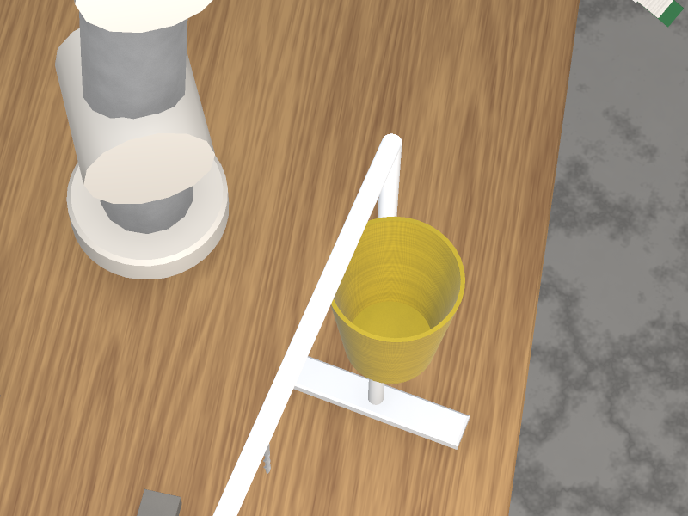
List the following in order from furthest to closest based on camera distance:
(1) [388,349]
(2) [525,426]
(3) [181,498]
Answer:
1. (2) [525,426]
2. (3) [181,498]
3. (1) [388,349]

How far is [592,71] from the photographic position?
9.796 feet

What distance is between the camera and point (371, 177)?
1.344m

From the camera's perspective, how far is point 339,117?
188.9 centimetres

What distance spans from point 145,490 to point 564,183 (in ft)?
4.336

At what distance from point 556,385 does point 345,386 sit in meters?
1.048

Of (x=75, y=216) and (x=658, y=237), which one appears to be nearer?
(x=75, y=216)

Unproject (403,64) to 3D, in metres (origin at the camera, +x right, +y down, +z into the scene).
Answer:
(0.056, -0.180, 1.915)

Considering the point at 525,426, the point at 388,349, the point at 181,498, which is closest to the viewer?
the point at 388,349

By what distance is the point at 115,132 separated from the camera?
1619 mm

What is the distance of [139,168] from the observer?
165.4 cm

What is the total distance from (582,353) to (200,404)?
3.667 ft

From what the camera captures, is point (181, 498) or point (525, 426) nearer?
point (181, 498)

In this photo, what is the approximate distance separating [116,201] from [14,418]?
21.4 centimetres

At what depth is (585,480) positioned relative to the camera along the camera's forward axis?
270.1 cm

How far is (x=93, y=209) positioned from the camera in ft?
5.917

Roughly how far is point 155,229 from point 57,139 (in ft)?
0.506

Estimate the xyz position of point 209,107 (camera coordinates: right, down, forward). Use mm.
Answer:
(-124, -138, 1892)

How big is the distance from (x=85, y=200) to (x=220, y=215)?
0.393ft

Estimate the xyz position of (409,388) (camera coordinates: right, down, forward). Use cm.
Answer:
(5.7, 11.2, 176.8)

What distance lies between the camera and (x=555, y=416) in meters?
2.741

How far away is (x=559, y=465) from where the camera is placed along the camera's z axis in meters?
2.710

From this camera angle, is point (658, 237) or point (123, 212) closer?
point (123, 212)
